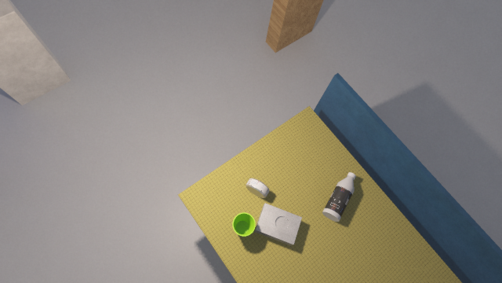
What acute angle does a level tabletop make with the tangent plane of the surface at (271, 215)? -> 0°
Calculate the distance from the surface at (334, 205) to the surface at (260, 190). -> 27.2 cm
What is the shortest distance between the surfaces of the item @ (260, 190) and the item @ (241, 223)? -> 9.0 cm
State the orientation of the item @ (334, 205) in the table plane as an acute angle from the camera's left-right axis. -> 58°
